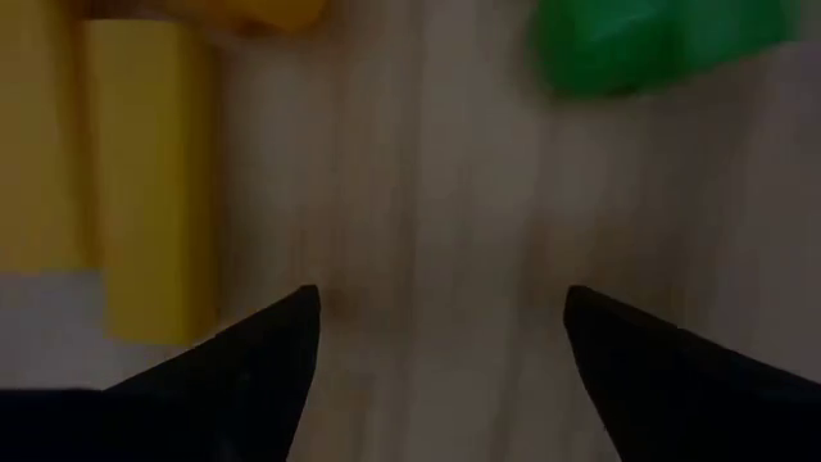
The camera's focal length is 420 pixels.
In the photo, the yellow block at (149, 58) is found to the left of the gripper.
